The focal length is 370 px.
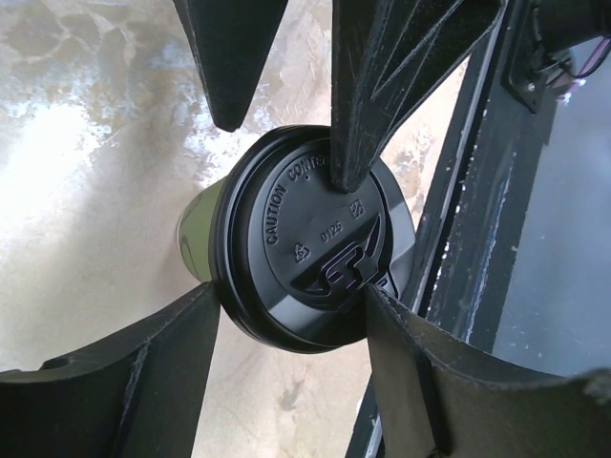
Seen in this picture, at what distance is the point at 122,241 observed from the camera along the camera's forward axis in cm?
20.8

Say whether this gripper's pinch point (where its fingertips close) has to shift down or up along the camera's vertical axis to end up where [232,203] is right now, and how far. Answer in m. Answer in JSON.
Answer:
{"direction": "up", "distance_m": 0.034}

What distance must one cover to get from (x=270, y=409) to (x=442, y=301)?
0.621ft

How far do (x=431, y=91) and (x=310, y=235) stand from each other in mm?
68

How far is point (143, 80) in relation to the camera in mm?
213

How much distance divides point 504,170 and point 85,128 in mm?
396

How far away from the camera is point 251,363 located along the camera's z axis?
251mm

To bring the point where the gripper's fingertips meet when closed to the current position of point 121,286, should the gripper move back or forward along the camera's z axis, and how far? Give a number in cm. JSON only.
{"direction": "forward", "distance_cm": 5.9}

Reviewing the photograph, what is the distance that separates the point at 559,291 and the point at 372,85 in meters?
0.485

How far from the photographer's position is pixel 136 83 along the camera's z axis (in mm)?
211

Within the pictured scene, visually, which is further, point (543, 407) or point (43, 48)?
point (43, 48)

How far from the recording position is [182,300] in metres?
0.122

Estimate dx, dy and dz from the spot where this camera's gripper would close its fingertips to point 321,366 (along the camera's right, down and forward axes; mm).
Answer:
(15, 78, 134)

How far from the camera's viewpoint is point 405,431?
0.089 metres

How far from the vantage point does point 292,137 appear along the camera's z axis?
0.138 m

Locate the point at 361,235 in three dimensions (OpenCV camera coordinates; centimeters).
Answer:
(2.0, 0.1, 15.1)

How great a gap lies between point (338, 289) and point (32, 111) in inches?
6.97

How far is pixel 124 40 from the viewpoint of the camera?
20.7 centimetres

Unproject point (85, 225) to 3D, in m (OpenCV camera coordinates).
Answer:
(-0.121, -0.003, 0.198)

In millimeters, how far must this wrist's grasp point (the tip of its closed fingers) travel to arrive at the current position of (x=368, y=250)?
36

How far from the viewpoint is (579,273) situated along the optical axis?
0.505 metres

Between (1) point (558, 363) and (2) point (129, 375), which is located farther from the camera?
(1) point (558, 363)

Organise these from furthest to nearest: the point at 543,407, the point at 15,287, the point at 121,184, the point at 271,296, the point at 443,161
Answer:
the point at 443,161
the point at 121,184
the point at 15,287
the point at 271,296
the point at 543,407

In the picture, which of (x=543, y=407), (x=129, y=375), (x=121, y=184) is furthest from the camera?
(x=121, y=184)

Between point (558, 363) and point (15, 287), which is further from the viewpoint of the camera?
point (558, 363)

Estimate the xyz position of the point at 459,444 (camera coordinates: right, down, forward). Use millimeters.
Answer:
(24, 35, 60)
